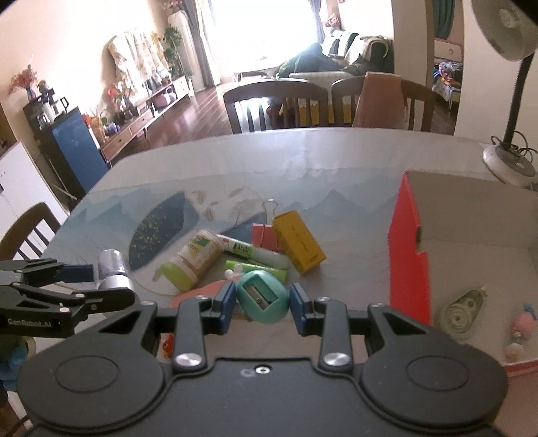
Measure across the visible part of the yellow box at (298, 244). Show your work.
Physical span: about 7.3 cm
Endpoints: (279, 215), (313, 267)
Apparent span = sqrt((313 - 279)^2 + (267 - 215)^2) = 62 px
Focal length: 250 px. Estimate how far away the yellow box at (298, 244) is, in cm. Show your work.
Depth = focal length * physical span / apparent span = 250 * 7.3 / 62 = 29.4 cm
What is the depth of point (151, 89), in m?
3.021
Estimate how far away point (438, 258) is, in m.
0.271
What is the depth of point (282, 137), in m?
0.560
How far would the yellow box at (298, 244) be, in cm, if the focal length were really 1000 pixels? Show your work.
Depth = focal length * physical span / apparent span = 1000 * 7.3 / 62 = 117.7 cm
